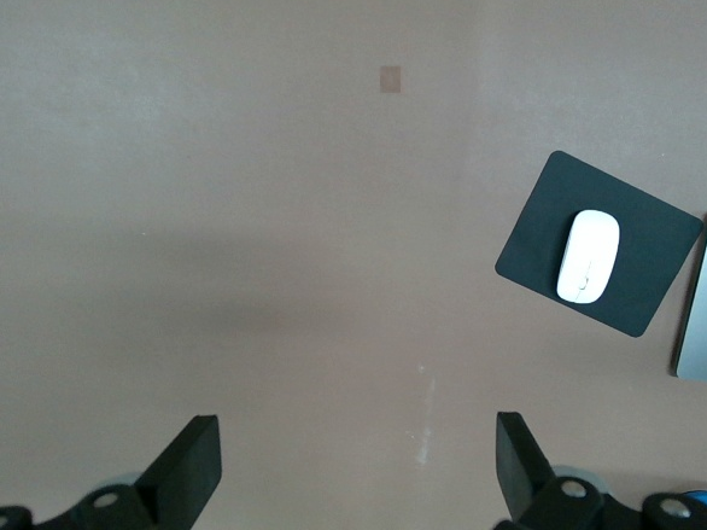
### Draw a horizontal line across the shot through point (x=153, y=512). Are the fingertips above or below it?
above

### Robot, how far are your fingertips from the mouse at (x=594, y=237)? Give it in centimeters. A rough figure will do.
45

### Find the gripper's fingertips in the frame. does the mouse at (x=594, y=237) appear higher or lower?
higher

